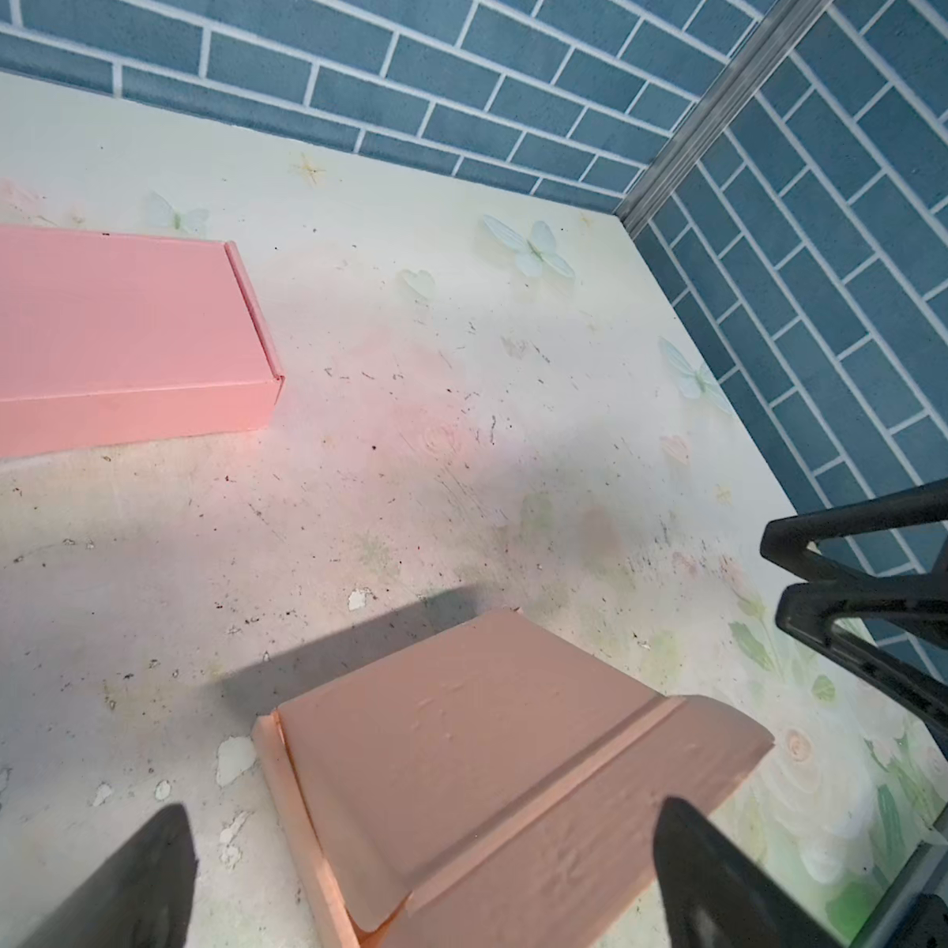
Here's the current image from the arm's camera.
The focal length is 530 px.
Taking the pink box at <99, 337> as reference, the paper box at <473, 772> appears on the right side in the photo.
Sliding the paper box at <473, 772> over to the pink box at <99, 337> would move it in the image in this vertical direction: up.
